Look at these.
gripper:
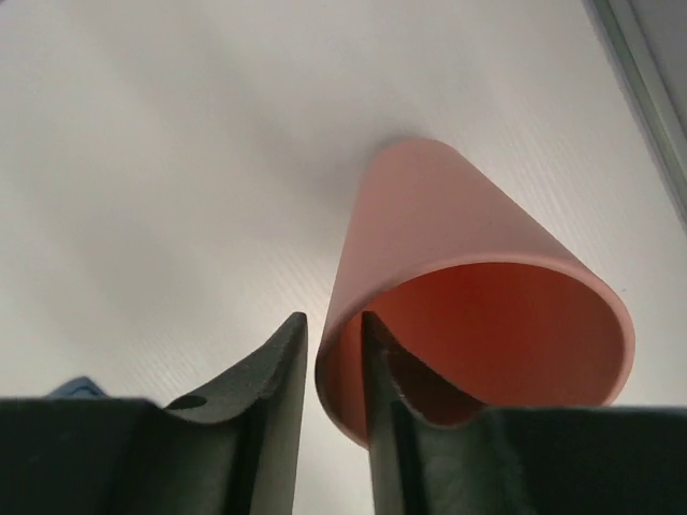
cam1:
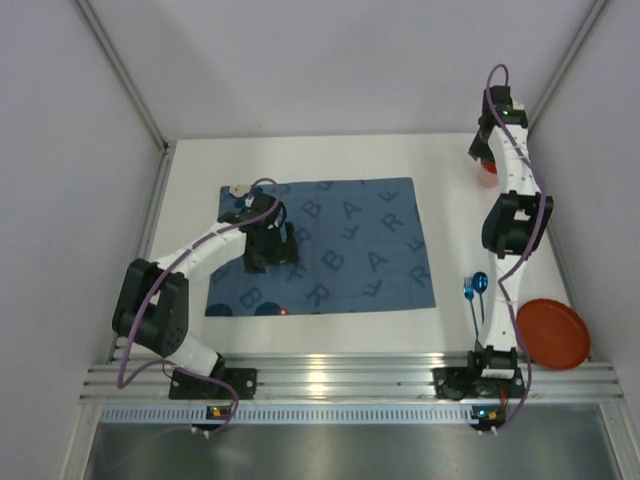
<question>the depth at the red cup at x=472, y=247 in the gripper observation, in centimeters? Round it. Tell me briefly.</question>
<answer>It's roughly 10 cm from the lens.</answer>
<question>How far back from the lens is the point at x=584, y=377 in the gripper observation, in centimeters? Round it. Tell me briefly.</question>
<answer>It's about 12 cm away.</answer>
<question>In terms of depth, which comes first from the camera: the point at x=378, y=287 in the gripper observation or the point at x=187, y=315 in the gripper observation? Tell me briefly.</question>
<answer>The nearer one is the point at x=378, y=287 in the gripper observation.</answer>
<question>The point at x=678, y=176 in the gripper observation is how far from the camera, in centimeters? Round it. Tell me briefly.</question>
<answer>24 cm.</answer>
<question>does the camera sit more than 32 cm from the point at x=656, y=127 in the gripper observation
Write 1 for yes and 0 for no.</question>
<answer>0</answer>
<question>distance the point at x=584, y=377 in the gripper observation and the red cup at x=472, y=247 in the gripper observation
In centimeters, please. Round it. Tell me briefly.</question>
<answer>Somewhere around 6 cm.</answer>
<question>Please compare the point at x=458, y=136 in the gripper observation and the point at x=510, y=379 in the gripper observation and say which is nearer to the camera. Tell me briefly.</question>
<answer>The point at x=510, y=379 in the gripper observation is nearer the lens.</answer>
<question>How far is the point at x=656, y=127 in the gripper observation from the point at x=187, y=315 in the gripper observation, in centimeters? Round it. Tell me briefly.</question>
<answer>Looks like 29 cm.</answer>
